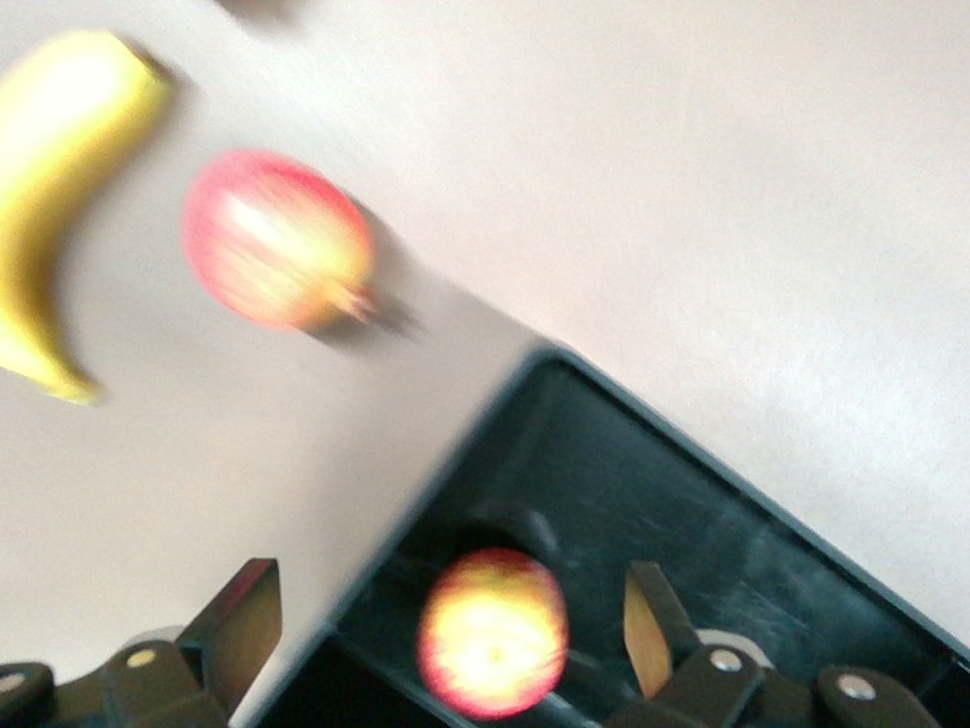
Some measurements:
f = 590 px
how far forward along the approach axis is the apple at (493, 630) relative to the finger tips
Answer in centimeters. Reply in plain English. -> Only counting the approach direction, the apple at (493, 630) is forward of the fingertip plane by 10.4 centimetres.
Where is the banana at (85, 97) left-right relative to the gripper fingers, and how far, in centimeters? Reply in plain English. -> To be in line with the banana, the fingertips should slide 18.2 centimetres left.
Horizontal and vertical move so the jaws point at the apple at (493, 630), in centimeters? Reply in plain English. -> Lining up the fingers on the apple at (493, 630) means moving them 1.2 centimetres right and 6.8 centimetres down.
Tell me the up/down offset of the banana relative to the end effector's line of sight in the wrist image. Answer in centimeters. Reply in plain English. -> Aligning the fingers with the banana, as seen in the wrist camera, takes a vertical move of 18.1 centimetres up.
